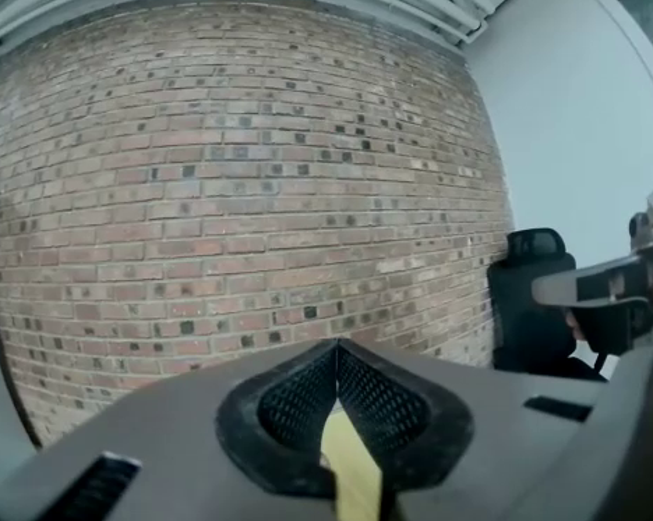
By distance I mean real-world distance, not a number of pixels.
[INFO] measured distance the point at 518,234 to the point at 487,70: 121.7cm
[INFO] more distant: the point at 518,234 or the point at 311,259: the point at 518,234
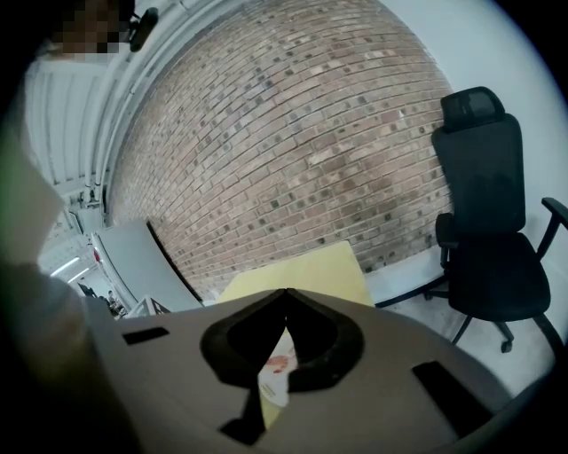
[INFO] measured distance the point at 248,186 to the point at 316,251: 49.0cm
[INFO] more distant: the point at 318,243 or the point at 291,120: the point at 318,243
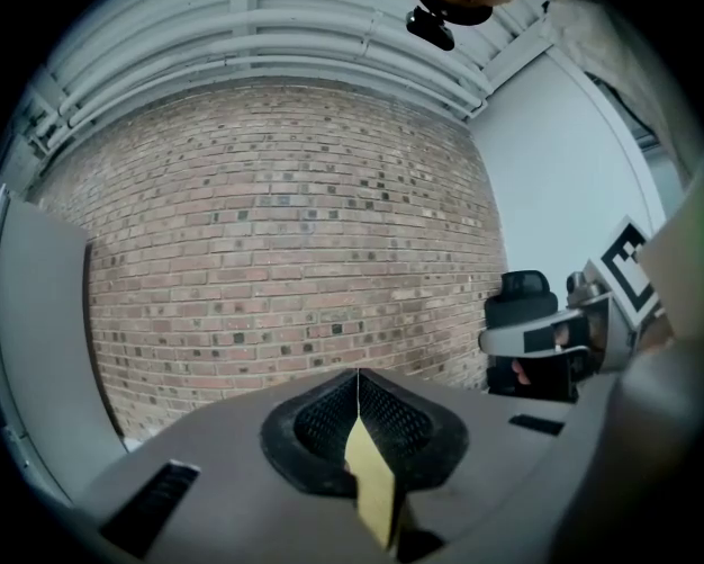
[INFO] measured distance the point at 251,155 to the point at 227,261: 49.3cm
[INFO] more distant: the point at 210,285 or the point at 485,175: the point at 485,175
